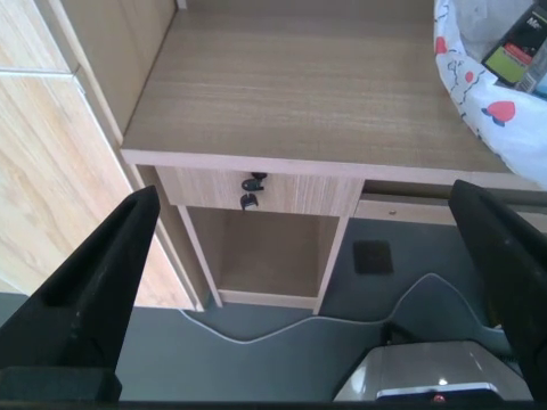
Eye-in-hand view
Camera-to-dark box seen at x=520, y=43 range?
45.4 centimetres.
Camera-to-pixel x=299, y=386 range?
96.0 centimetres.
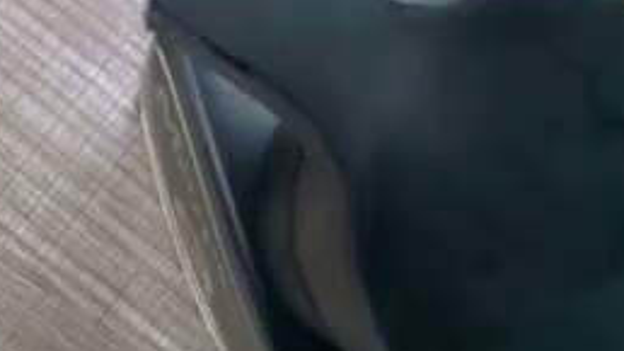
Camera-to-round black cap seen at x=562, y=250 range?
5.0 centimetres.
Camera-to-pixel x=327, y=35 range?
5.4 centimetres.
